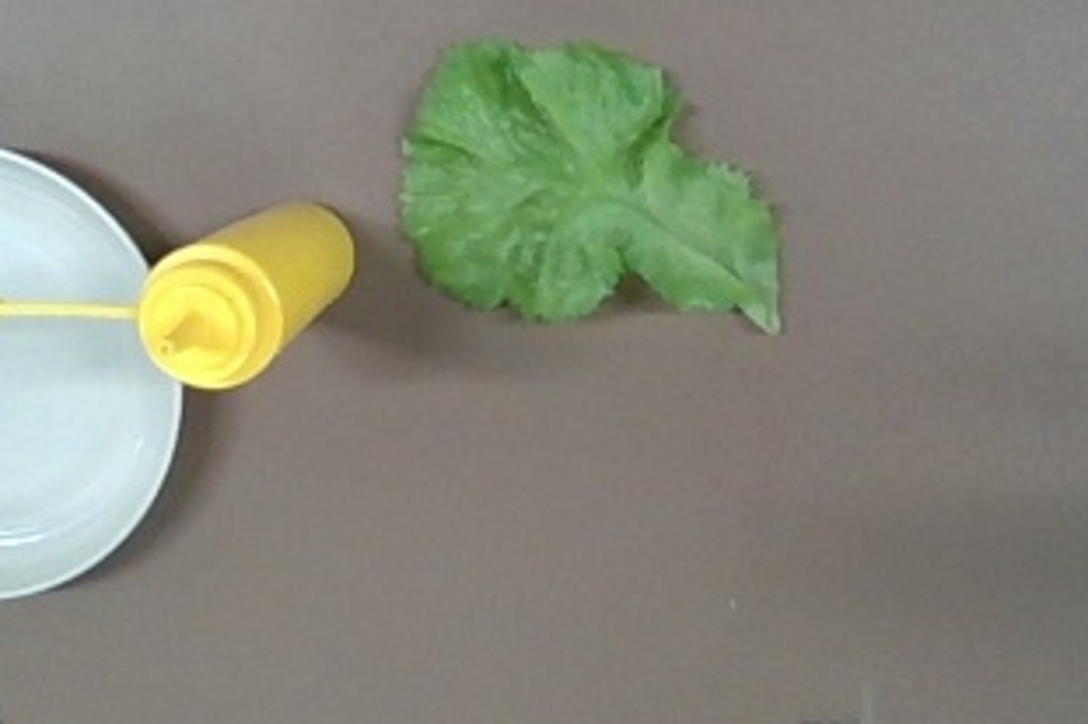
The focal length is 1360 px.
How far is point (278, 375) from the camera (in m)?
0.58
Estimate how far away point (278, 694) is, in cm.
60.3
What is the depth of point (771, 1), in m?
0.54
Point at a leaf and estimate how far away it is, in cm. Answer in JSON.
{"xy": [550, 187], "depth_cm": 54.5}
